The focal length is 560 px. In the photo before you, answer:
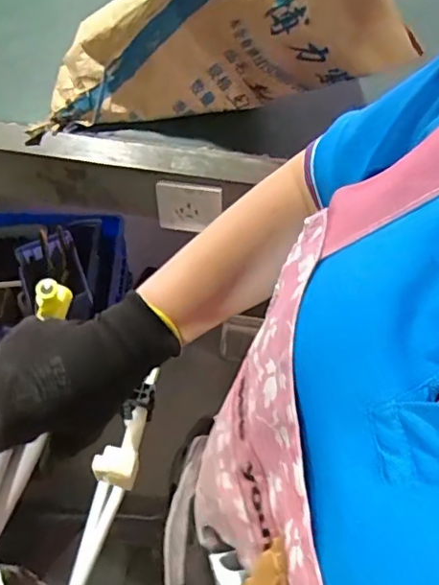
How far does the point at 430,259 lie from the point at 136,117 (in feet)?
2.165

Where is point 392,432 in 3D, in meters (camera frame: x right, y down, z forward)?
(0.060, 0.048, 0.197)

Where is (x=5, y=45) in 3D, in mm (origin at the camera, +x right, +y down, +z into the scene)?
(-358, -412, 925)

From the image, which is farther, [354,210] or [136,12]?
[136,12]

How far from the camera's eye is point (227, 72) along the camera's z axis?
775 millimetres

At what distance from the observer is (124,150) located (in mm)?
758

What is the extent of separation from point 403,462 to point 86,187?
26.77 inches

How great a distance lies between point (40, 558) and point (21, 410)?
906 millimetres

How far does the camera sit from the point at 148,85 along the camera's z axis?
2.540 ft

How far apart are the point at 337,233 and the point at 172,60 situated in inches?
23.30

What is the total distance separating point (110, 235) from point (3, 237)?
14.97 inches

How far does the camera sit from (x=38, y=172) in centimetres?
78.3

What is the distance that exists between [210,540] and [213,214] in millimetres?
493

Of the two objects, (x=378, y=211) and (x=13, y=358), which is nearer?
(x=378, y=211)

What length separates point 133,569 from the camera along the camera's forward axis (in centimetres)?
124.1

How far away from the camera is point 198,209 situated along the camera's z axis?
775 millimetres

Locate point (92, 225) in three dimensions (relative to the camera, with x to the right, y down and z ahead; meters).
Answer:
(-0.345, -0.182, 1.516)

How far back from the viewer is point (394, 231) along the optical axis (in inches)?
9.23

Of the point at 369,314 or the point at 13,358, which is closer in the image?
the point at 369,314

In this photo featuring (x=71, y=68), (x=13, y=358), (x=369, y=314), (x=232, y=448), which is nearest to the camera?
(x=369, y=314)

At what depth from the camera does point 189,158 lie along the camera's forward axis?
0.754 meters

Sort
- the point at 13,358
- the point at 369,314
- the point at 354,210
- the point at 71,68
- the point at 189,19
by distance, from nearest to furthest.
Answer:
the point at 369,314 < the point at 354,210 < the point at 13,358 < the point at 189,19 < the point at 71,68

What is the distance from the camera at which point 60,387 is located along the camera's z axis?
0.364m
